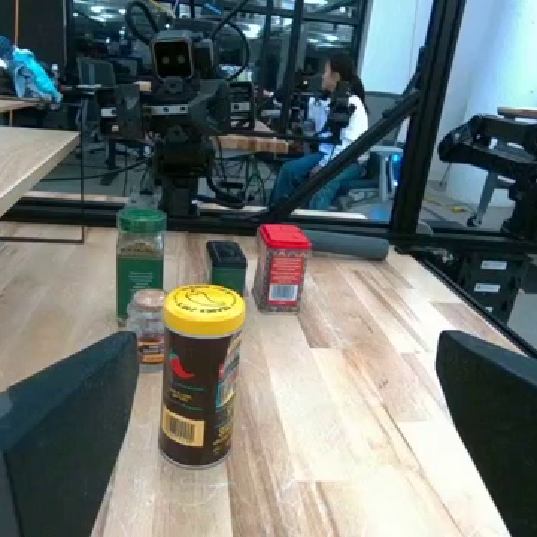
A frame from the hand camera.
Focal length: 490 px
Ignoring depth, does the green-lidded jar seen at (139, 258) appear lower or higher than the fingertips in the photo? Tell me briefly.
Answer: The green-lidded jar seen at (139, 258) is higher in the photo.
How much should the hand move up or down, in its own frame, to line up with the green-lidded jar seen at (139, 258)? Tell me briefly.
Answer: Shift 8.4 centimeters down.
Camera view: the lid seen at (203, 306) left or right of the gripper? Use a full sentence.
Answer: To center on the lid seen at (203, 306), the arm must translate left.
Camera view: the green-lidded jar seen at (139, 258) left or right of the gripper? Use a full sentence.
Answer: To center on the green-lidded jar seen at (139, 258), the arm must translate left.
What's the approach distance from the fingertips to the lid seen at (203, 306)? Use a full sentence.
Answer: Along the tool axis, the lid seen at (203, 306) sits beyond the tool tip by 16.2 centimeters.
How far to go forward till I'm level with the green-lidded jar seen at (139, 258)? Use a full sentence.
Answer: Moving straight along its axis, the tool tip reaches the level of the green-lidded jar seen at (139, 258) after 32.4 centimeters.
